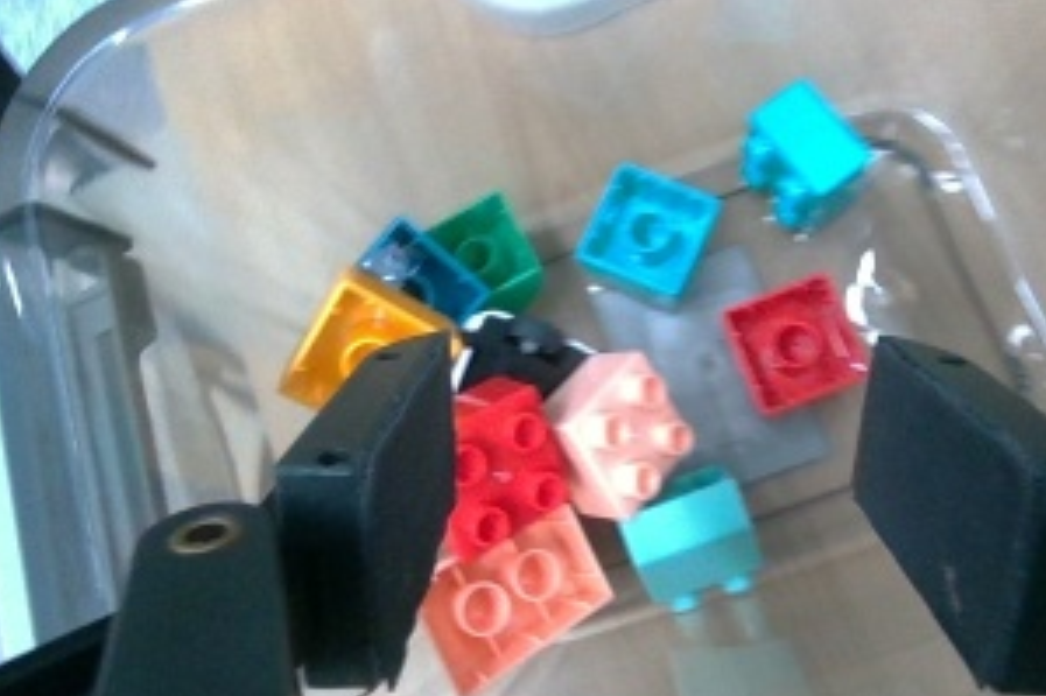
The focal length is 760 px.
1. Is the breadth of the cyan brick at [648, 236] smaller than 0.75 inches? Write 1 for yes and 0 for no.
0
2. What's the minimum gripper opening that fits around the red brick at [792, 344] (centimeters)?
3.3
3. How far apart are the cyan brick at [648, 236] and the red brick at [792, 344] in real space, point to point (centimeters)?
5.3
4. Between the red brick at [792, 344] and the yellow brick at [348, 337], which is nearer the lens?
yellow brick
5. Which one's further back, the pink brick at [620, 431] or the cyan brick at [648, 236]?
cyan brick
